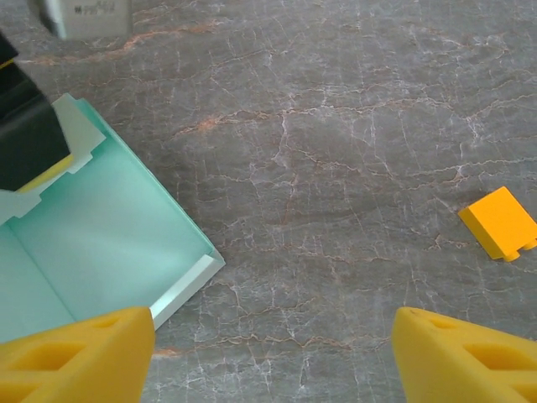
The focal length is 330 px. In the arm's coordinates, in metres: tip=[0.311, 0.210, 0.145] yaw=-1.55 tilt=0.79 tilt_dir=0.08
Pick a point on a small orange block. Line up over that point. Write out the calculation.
Small orange block: at (504, 228)
Spot straight below the gripper: (285, 316)
Error right in the image ≈ 0.146 m
Error up in the image ≈ 0.054 m
Image right, in the arm's axes = (cos(yaw), sin(yaw)) = (cos(-1.55), sin(-1.55)) = (0.021, -1.000)
Image up, in the arm's axes = (-sin(yaw), cos(yaw)) = (1.000, 0.021)
Move = error right × image right + error up × image up = 0.146 × (0.021, -1.000) + 0.054 × (1.000, 0.021) = (0.057, -0.145) m
Target = tip + move = (0.311, 0.210) + (0.057, -0.145) = (0.368, 0.065) m
Length of the move = √(0.057² + (-0.145)²) = 0.156 m
Lined up before moving (within 0.02 m)? 0.156 ≥ 0.02, so no
